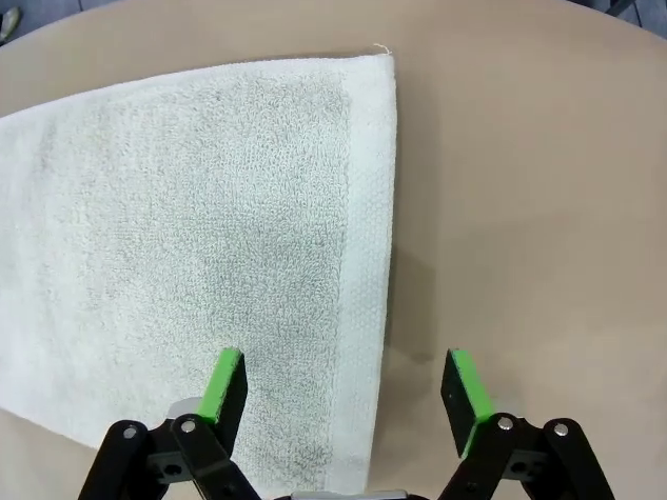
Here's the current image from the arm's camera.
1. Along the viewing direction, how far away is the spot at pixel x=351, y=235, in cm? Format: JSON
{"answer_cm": 14.8}
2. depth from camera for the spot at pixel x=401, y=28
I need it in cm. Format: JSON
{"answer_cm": 12.8}
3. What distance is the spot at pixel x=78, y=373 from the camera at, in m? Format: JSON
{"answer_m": 0.184}
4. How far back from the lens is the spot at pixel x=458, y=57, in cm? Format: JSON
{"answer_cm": 12.9}
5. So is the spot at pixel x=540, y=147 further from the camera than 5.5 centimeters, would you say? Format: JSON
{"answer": true}
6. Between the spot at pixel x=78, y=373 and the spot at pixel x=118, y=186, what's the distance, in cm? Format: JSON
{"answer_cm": 12.0}
